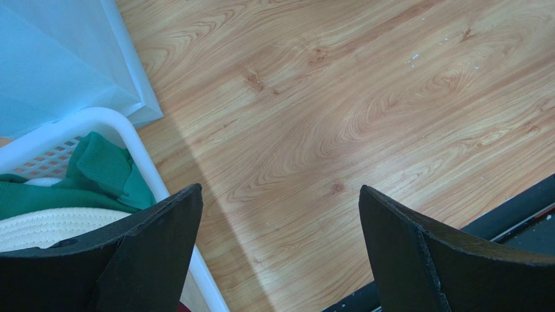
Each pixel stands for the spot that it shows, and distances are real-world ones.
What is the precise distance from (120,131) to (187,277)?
0.14 metres

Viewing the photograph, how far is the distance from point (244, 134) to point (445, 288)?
0.30m

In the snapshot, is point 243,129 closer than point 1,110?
No

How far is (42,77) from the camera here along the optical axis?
0.658 feet

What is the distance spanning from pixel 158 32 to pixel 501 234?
504mm

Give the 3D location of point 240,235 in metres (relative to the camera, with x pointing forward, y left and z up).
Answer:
(0.339, 0.049, -0.092)

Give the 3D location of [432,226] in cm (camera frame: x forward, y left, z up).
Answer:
(9.1, -4.9, -2.2)

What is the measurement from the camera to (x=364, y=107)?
35.6 centimetres

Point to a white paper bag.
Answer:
[58, 58]

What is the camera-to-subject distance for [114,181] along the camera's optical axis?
222 mm

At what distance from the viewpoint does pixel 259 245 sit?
338 millimetres

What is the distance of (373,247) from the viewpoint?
124 millimetres

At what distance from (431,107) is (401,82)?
0.162ft

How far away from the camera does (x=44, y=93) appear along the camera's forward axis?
0.21 metres

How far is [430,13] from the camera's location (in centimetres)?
36.9

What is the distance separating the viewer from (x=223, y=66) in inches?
14.30

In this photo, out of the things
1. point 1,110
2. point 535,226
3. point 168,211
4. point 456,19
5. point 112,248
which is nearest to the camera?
point 112,248
